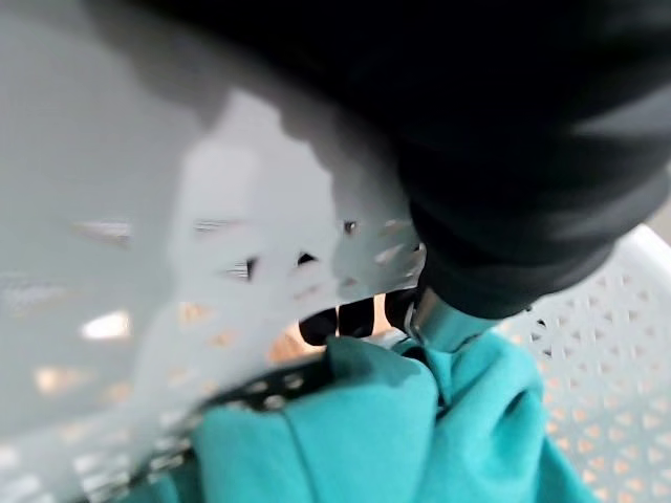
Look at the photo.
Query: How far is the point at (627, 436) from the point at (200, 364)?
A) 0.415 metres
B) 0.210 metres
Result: B) 0.210 metres
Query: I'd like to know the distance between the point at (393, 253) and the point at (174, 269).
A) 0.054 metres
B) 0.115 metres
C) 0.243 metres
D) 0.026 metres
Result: A) 0.054 metres
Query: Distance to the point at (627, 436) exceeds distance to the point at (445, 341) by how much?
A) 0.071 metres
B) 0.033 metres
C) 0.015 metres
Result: A) 0.071 metres
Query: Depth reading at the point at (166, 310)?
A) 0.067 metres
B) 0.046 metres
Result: A) 0.067 metres
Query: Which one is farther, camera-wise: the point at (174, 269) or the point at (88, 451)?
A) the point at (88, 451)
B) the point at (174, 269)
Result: A) the point at (88, 451)
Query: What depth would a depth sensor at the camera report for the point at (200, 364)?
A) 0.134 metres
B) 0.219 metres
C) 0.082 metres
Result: C) 0.082 metres
